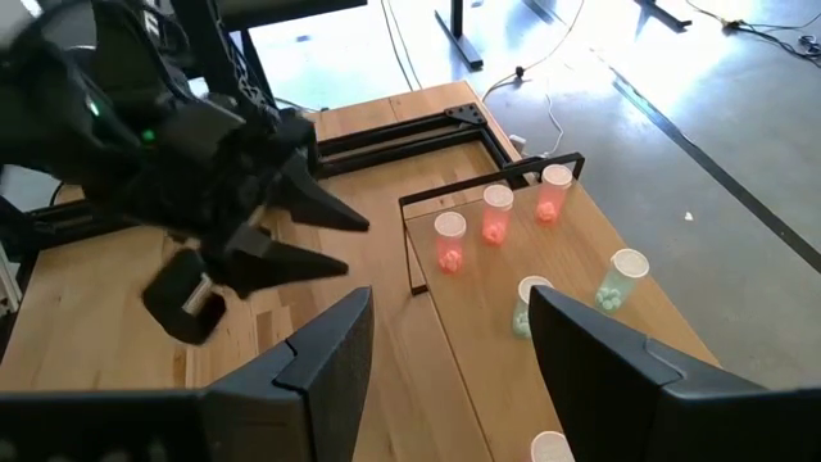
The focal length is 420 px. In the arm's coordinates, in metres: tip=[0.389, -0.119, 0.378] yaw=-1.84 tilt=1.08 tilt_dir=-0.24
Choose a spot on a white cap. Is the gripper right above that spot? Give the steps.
White cap: pixel (452, 225)
Where the gripper would land: below the image
Offset right in the image ~ 0.009 m
Offset up in the image ~ 0.194 m
Image right, in the arm's axes = (cos(yaw), sin(yaw)) = (cos(-1.84), sin(-1.84)) = (-0.266, -0.964)
Image up, in the arm's axes = (-sin(yaw), cos(yaw)) = (0.964, -0.266)
Move = offset right * image right + offset up * image up = 0.009 * (-0.266, -0.964) + 0.194 * (0.964, -0.266) = (0.185, -0.060) m
Target = tip + move = (0.389, -0.119) + (0.185, -0.060) = (0.574, -0.179) m
Length of the move = sqrt(0.185**2 + (-0.060)**2) = 0.194 m
Lined up (within 0.02 m)? 0.194 >= 0.02, so no
